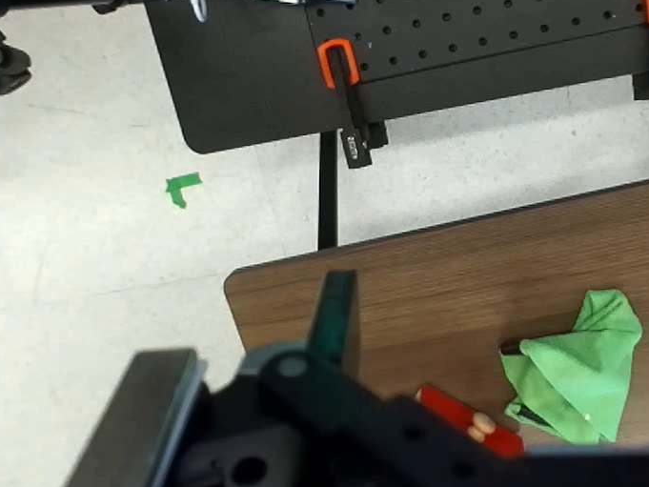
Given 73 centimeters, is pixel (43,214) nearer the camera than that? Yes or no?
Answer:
no
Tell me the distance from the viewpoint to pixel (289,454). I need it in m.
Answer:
About 0.114 meters from the camera.
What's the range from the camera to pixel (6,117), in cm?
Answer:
Somewhere near 152.4 centimeters.
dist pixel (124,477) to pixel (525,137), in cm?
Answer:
approx 136.5 centimeters
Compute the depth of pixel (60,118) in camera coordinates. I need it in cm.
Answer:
Roughly 150.4 centimeters.
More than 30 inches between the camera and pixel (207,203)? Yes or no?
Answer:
yes
